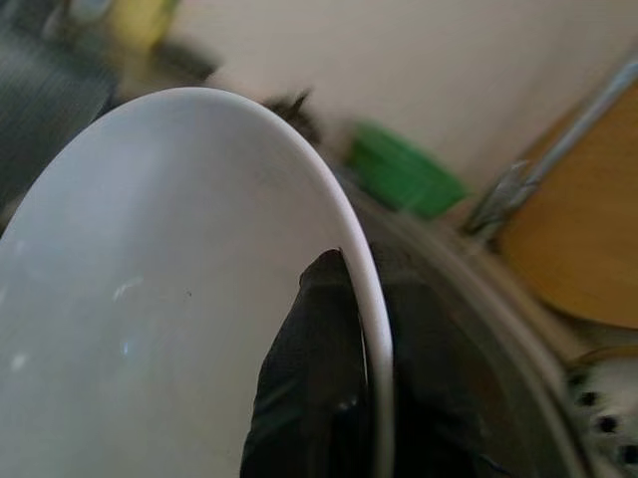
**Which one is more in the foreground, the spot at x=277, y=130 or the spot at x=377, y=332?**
The spot at x=377, y=332.

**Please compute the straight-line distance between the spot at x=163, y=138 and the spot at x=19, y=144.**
0.189 m.

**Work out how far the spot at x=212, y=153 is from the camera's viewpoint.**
0.117 m.

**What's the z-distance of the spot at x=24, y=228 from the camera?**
0.129 m.

